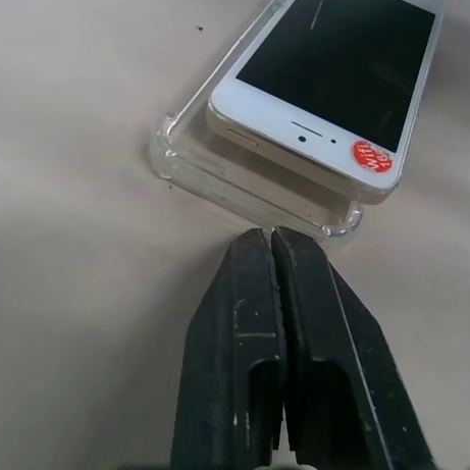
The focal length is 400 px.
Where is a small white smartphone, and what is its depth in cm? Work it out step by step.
Position in the image: (320, 95)
Edges: (259, 34), (417, 108)
Size in the image = √((417 − 259)² + (108 − 34)²) = 174 px
Real size ≈ 5.5 cm
Distance = focal length × real size / size in the image = 400 × 5.5 / 174 = 12.6 cm
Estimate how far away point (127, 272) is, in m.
0.096
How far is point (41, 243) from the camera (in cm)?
9.4
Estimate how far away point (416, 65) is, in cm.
13.8
